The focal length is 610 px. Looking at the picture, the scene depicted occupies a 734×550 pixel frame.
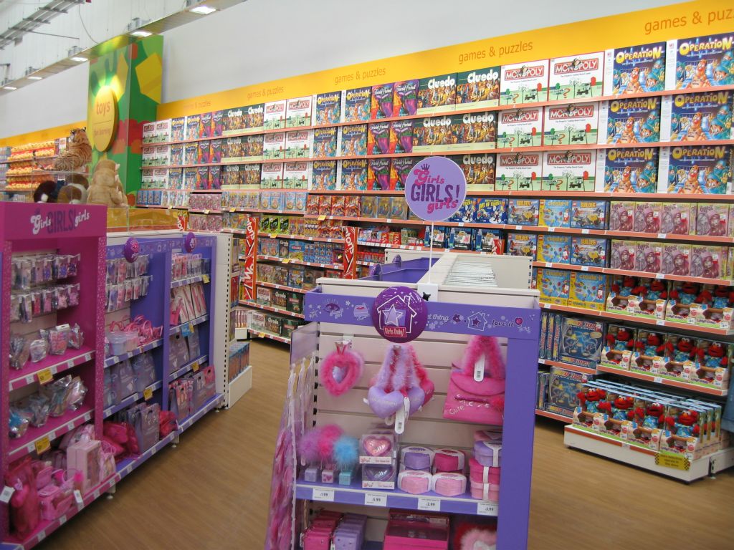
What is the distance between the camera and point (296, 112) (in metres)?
7.76

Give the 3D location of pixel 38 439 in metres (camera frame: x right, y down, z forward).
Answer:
(-1.55, 0.77, 2.88)

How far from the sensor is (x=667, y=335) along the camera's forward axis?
15.0 ft

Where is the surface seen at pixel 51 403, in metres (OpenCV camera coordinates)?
(-1.60, 0.65, 3.11)

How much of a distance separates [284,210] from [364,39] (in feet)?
7.63

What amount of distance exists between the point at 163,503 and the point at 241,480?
51 centimetres

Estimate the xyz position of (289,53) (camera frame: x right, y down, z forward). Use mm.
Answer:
(-1064, -3062, 8461)

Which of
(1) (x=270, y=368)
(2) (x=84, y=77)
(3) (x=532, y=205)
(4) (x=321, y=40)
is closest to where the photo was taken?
(3) (x=532, y=205)

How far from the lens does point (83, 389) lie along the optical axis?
3314 millimetres

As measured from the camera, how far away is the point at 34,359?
300 centimetres

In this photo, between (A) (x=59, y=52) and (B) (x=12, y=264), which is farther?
(A) (x=59, y=52)

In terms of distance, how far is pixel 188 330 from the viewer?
184 inches

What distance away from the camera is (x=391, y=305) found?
5.88 ft

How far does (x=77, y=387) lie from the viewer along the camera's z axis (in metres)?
3.25

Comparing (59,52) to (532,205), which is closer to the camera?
(532,205)

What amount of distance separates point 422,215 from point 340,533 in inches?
45.9

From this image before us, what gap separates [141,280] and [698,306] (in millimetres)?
3861

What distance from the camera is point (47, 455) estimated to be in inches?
125

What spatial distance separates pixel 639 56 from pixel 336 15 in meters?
4.28

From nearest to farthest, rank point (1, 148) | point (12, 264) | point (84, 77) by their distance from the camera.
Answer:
1. point (12, 264)
2. point (84, 77)
3. point (1, 148)

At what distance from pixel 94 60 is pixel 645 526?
11.8 meters

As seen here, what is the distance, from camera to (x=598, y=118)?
494cm

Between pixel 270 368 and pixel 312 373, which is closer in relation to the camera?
pixel 312 373
